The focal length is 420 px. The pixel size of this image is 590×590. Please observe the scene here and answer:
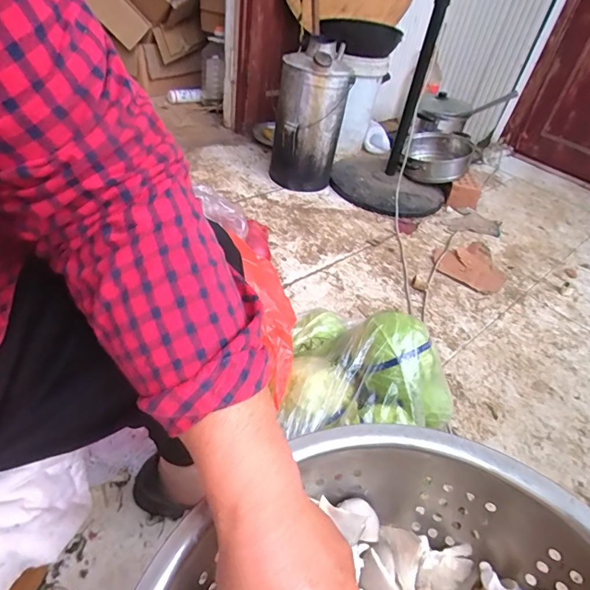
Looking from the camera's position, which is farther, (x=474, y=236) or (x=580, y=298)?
(x=474, y=236)

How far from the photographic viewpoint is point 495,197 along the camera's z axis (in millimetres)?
1499

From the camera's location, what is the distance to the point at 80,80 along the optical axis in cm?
19.6

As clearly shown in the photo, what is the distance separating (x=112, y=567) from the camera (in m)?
0.553

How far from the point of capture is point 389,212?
1315mm

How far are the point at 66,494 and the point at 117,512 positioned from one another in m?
0.185

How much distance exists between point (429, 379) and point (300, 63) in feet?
2.978

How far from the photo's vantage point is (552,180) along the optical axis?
63.46 inches

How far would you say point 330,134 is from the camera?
1.251 meters

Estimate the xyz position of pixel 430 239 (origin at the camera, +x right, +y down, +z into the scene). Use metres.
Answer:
(0.413, -0.169, 1.272)

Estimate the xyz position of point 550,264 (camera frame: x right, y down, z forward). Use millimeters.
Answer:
(752, -89, 1225)

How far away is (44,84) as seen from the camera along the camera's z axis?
18.5cm

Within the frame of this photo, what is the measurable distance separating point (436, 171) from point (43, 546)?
1407 millimetres

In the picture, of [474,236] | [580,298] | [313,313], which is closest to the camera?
[313,313]

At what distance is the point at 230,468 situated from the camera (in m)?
0.226

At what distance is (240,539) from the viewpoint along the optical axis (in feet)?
0.720

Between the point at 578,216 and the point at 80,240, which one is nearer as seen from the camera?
the point at 80,240

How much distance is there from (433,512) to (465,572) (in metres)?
0.048

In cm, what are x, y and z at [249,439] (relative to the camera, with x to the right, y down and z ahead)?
(-2.5, 8.0, 23.2)

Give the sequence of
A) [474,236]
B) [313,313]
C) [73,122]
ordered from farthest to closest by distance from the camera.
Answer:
[474,236], [313,313], [73,122]

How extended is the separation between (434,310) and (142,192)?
917mm

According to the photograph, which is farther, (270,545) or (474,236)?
(474,236)

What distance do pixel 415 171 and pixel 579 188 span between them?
726 mm
